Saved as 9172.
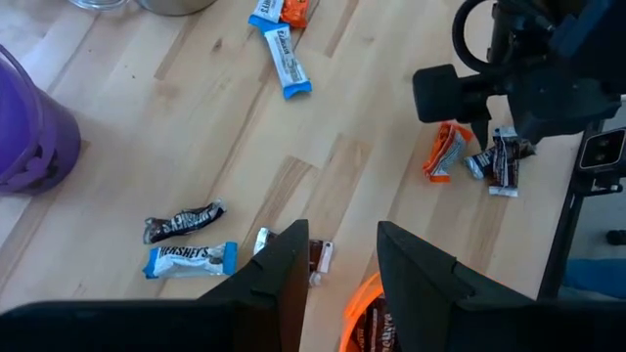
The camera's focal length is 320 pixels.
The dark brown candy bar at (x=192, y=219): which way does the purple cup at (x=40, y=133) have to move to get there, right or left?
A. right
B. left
A
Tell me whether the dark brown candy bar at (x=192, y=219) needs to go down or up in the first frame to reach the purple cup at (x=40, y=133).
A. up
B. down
A
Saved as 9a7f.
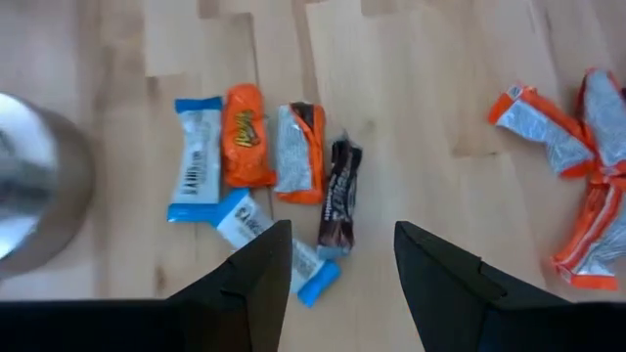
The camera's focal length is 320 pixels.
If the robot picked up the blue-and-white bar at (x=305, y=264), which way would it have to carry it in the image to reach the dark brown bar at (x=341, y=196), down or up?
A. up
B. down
A
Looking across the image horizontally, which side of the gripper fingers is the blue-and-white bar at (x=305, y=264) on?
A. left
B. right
A
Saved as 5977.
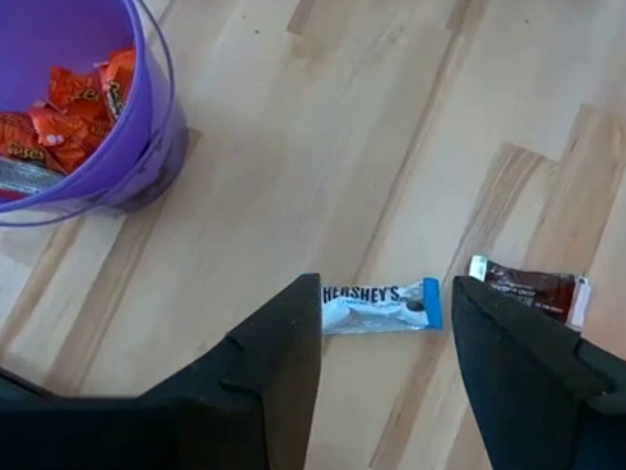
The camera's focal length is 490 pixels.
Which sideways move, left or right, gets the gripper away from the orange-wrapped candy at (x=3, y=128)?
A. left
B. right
B
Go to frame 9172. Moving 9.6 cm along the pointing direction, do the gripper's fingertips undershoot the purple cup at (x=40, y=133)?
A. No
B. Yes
B
